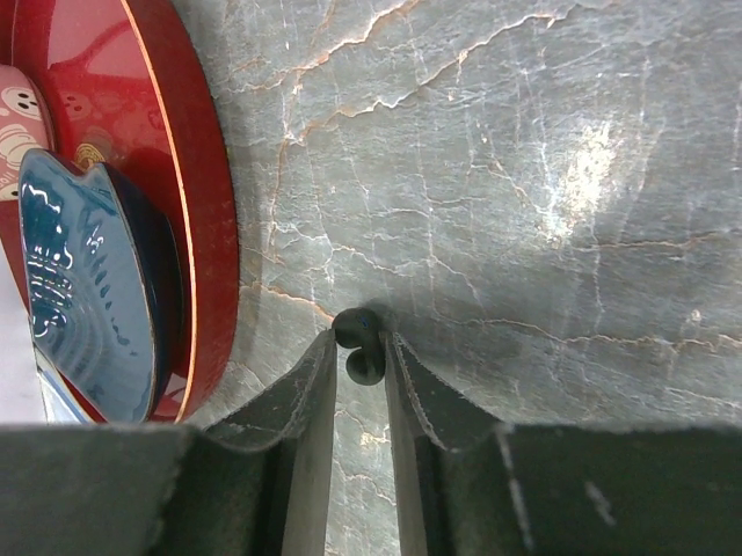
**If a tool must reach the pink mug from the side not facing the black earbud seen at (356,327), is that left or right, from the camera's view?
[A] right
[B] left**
[B]

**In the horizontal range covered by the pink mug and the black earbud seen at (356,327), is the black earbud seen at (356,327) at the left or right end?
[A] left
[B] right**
[B]

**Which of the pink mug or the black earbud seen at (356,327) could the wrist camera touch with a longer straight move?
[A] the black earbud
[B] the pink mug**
[B]

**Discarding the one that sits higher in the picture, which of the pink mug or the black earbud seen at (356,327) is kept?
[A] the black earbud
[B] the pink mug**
[A]

